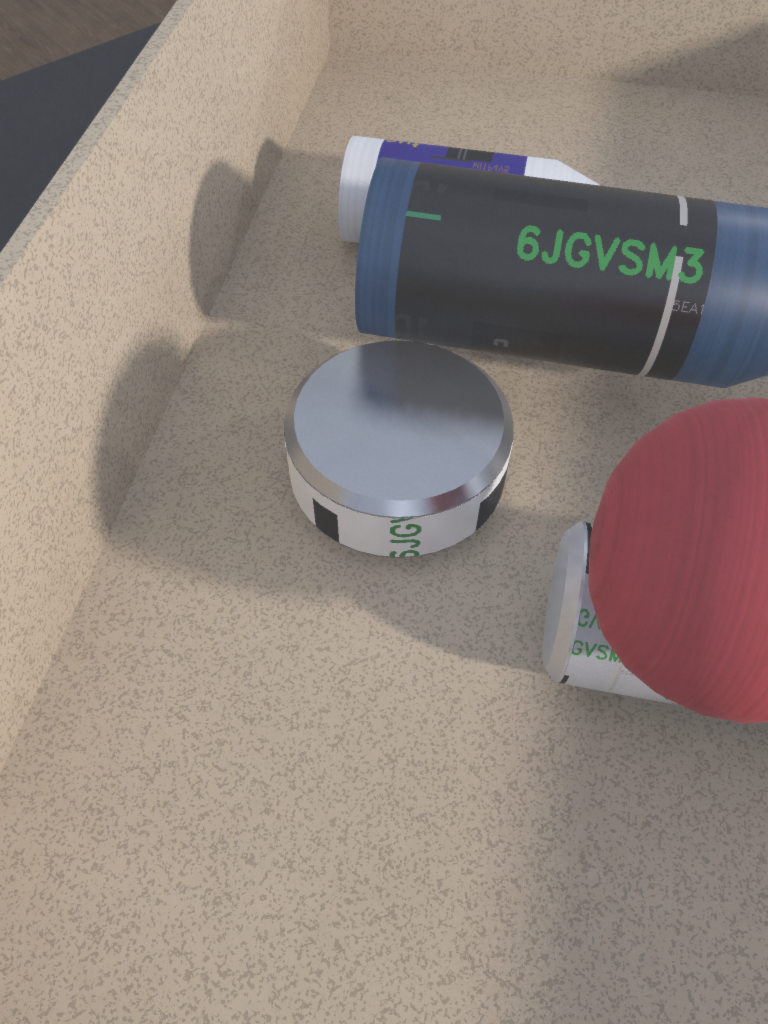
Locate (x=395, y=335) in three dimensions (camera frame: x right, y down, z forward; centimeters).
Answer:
(0.4, -6.8, 32.6)

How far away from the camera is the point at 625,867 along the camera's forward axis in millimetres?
257

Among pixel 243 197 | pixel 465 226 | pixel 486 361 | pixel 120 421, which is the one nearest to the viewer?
pixel 465 226

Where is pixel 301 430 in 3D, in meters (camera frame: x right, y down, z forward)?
(-0.030, -0.029, 0.308)

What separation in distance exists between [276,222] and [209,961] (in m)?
0.33

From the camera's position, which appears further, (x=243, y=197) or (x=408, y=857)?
(x=243, y=197)

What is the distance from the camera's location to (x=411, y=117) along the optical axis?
1.590ft

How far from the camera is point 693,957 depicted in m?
0.24

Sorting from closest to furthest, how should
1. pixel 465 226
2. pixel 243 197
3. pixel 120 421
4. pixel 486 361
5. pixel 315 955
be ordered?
1. pixel 315 955
2. pixel 465 226
3. pixel 120 421
4. pixel 486 361
5. pixel 243 197

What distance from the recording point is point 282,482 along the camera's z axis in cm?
33.8

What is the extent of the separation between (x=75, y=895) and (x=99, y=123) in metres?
0.24

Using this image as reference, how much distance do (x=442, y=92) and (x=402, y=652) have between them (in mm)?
359

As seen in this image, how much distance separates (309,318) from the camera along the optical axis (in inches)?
15.39

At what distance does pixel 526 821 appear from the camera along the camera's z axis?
0.867 feet

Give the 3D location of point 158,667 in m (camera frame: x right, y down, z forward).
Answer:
(-0.078, 0.053, 0.293)

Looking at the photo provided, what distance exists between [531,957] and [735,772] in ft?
0.29

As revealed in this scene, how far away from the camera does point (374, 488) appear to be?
29.3 cm

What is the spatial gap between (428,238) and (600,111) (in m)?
0.26

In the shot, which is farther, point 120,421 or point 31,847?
point 120,421

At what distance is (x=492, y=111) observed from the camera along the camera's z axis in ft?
1.60

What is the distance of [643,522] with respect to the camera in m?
0.19

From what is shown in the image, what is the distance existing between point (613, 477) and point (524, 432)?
0.14 metres
